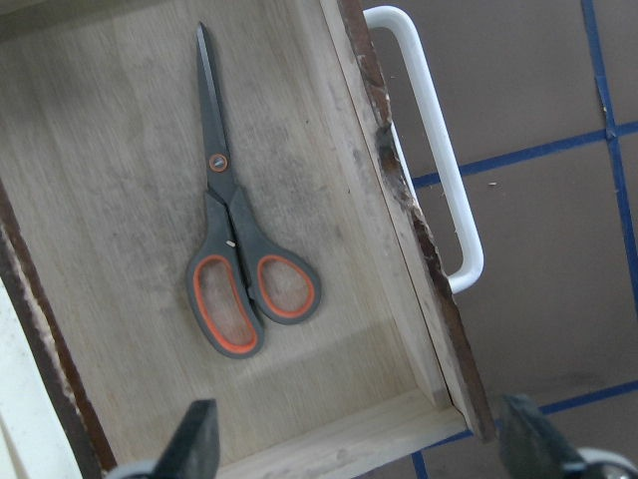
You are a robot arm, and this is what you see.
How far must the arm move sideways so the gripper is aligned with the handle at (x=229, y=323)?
left 6.9 cm
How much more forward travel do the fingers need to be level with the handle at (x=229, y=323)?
about 12.4 cm
